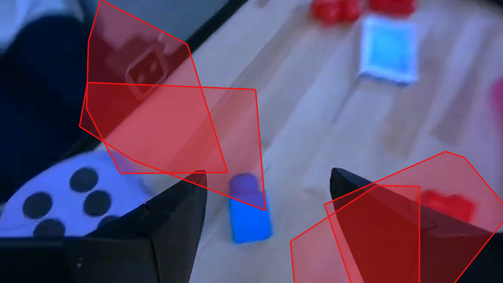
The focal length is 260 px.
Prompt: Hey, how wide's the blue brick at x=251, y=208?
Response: Roughly 0.03 m.

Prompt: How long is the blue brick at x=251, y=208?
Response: Roughly 0.06 m.

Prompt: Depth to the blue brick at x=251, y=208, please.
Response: Roughly 0.21 m.

